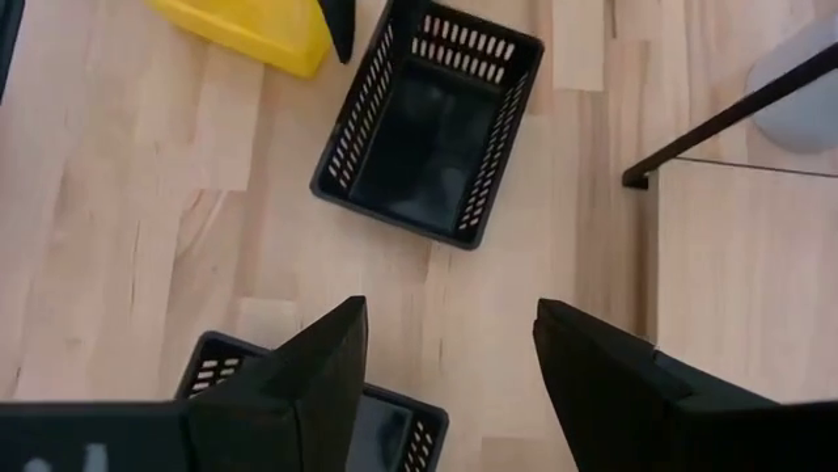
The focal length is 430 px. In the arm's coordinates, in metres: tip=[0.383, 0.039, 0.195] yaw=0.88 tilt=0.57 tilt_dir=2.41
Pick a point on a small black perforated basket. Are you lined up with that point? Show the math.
Small black perforated basket: at (427, 123)
Spot straight below the gripper: (425, 320)
Offset right in the image: about 0.001 m
Offset up in the image: about 0.150 m
Image right, in the arm's axes = (cos(yaw), sin(yaw)) = (cos(0.88), sin(0.88)) = (0.637, 0.771)
Image up, in the arm's axes = (-sin(yaw), cos(yaw)) = (-0.771, 0.637)
Move = offset right * image right + offset up * image up = 0.001 * (0.637, 0.771) + 0.150 * (-0.771, 0.637) = (-0.115, 0.096) m
New position = tip + move = (0.383, 0.039) + (-0.115, 0.096) = (0.268, 0.135) m
Distance to move = sqrt((-0.115)^2 + 0.096^2) = 0.150 m
Lined up (within 0.02 m)? 0.150 >= 0.02, so no
